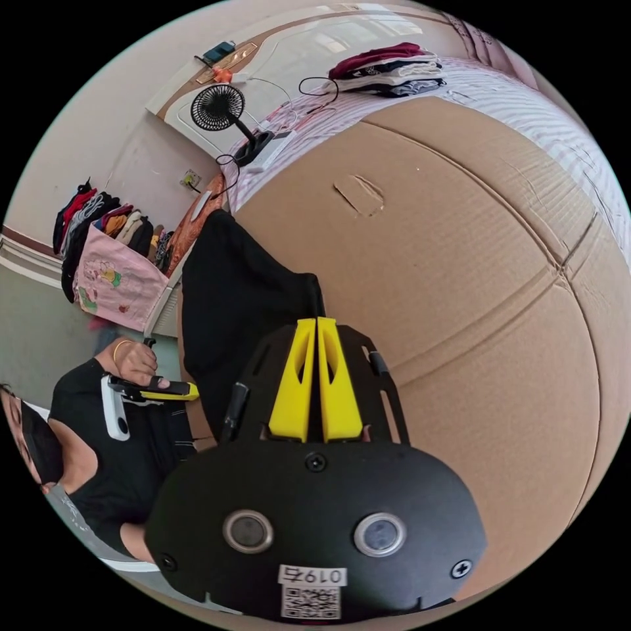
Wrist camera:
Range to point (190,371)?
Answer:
38 cm.
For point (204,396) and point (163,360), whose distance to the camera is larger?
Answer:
Probably point (163,360).
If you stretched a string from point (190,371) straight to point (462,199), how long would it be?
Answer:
roughly 64 cm
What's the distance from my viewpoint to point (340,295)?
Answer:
I'd estimate 26 cm.
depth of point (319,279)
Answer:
It's roughly 28 cm from the lens.
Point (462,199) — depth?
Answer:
Somewhere near 19 cm.
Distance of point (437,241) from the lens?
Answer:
That's 20 cm.
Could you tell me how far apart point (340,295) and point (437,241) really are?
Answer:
It comes to 15 cm.
